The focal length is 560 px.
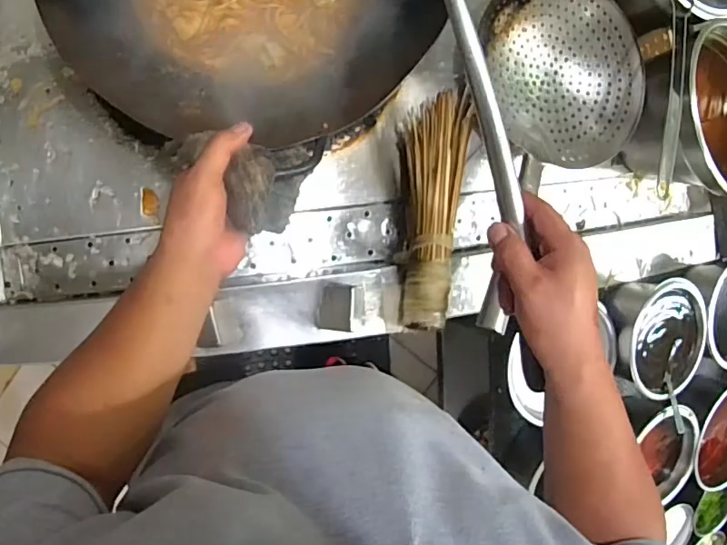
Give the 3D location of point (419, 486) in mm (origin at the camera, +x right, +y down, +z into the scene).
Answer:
(37, 122, 305)

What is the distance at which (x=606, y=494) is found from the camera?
0.374 meters

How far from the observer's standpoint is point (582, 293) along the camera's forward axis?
392 millimetres

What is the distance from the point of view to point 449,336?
1.055m

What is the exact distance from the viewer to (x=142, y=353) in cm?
39.1

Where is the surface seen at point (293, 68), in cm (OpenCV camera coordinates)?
(-7.0, -21.9, 57.2)

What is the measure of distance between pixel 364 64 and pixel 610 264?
475mm

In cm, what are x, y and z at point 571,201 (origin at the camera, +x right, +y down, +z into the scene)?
(30.7, -9.5, 76.9)

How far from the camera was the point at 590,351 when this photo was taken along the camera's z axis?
15.44 inches

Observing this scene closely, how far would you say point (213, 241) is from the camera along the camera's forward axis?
1.442 ft

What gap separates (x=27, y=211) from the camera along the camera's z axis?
60.7 centimetres

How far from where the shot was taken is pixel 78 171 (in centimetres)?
61.8

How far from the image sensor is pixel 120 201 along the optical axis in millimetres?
637
